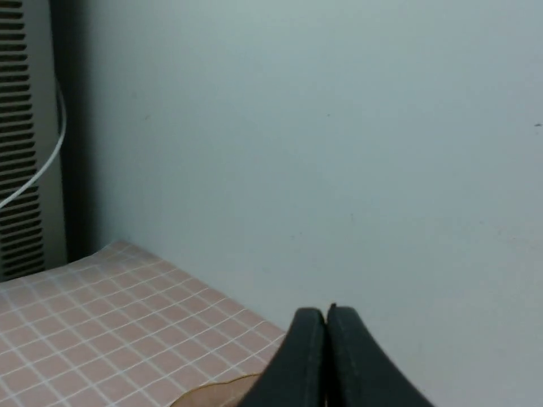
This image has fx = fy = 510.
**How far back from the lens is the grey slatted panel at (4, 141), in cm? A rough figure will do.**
Close to 86 centimeters.

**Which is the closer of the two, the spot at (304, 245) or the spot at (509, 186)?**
The spot at (509, 186) is closer.

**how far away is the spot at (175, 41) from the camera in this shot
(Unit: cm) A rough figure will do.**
Around 78 centimeters.

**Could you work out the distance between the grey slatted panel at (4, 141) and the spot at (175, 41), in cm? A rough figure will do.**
That's roughly 33 centimeters.

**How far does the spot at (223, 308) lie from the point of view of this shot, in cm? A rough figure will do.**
I'd say 81 centimeters.

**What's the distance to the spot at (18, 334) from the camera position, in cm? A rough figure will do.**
The camera is 71 centimeters from the spot at (18, 334).

